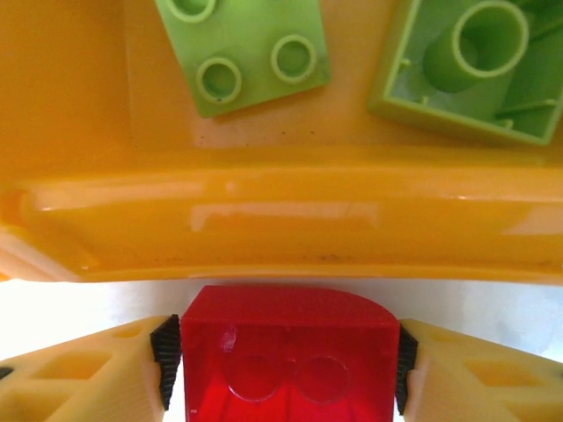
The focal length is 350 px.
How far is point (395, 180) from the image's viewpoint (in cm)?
4.8

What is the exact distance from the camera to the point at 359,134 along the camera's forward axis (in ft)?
0.284

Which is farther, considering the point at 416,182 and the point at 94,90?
the point at 94,90

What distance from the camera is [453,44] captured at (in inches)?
2.51

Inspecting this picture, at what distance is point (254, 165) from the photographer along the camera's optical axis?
0.051 meters

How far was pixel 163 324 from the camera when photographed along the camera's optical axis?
8.4cm

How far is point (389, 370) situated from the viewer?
76 millimetres

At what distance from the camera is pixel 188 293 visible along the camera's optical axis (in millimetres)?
101

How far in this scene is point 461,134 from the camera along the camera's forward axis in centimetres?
7.5

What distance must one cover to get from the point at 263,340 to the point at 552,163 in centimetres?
6.2

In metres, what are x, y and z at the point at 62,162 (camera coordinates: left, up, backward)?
(0.040, 0.009, -0.063)

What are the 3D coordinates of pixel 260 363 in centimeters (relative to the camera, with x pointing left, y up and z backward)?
(0.4, -3.4, -7.7)

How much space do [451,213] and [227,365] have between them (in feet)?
0.190

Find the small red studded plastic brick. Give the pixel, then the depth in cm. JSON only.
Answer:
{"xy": [286, 338], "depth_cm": 7.6}

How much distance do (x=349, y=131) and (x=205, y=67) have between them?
0.123 feet

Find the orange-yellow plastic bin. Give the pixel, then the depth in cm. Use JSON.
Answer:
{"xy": [264, 220], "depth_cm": 5.2}

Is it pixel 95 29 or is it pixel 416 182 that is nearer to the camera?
pixel 416 182

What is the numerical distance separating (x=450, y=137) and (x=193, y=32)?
63 mm

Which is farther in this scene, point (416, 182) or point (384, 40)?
point (384, 40)
